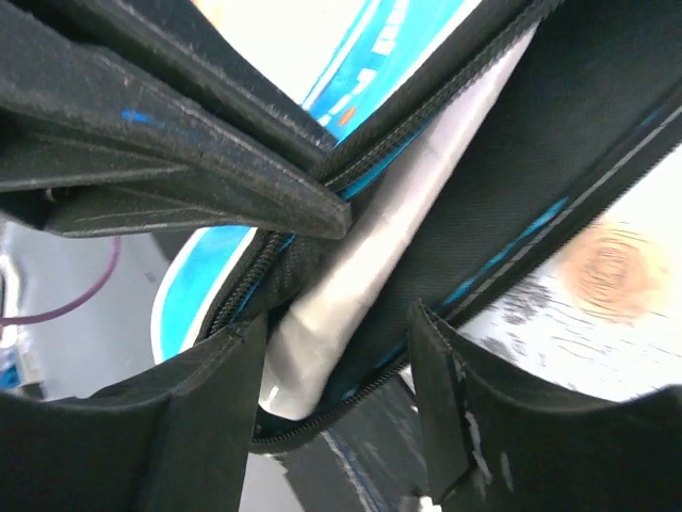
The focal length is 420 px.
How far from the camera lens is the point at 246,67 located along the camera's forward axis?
0.269 feet

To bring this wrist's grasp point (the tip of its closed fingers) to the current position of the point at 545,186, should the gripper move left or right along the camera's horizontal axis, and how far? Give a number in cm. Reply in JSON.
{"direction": "right", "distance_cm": 7.2}

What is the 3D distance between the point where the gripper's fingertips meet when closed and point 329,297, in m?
0.022

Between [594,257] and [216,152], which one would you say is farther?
[594,257]

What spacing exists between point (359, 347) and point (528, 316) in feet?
0.263

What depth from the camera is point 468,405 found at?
0.263 ft

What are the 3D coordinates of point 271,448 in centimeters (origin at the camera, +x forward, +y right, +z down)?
(14.8, -2.5, 6.7)

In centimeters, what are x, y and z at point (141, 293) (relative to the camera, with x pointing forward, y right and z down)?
(40.1, -19.3, 3.2)

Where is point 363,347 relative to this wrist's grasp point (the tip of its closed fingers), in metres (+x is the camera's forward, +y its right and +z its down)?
(0.003, 0.010, 0.012)

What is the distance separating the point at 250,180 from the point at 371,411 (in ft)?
0.616

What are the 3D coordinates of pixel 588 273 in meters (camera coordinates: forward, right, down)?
(0.166, 0.099, 0.005)

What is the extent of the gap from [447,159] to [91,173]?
8.9cm

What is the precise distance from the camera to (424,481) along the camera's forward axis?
217 millimetres

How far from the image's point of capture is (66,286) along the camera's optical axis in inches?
20.95

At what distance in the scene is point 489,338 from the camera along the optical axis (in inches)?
7.56

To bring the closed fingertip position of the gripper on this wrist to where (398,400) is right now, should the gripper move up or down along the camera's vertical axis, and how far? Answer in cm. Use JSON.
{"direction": "down", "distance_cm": 5.6}

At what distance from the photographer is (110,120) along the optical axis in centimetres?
6.8

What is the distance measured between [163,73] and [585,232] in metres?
0.161

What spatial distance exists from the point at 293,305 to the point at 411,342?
42 millimetres

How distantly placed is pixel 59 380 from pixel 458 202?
61.4 cm

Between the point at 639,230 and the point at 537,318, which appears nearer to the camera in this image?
the point at 639,230

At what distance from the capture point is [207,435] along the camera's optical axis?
3.31 inches

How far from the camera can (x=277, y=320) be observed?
14.0 centimetres

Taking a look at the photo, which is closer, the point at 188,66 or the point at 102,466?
the point at 102,466

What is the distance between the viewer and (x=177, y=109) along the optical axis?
7.4 centimetres

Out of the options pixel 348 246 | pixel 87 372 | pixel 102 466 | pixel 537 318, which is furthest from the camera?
pixel 87 372

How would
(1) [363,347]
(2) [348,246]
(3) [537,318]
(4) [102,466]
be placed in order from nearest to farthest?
(4) [102,466], (2) [348,246], (1) [363,347], (3) [537,318]
